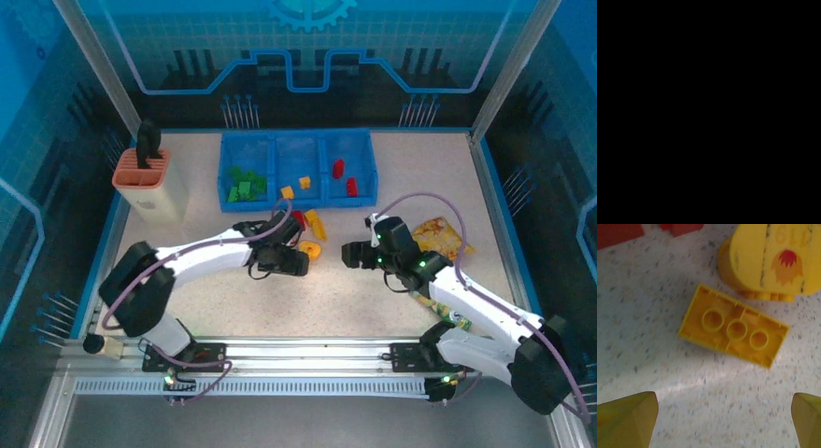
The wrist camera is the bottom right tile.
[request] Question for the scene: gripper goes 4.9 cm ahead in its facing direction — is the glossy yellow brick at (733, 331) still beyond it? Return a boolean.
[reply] False
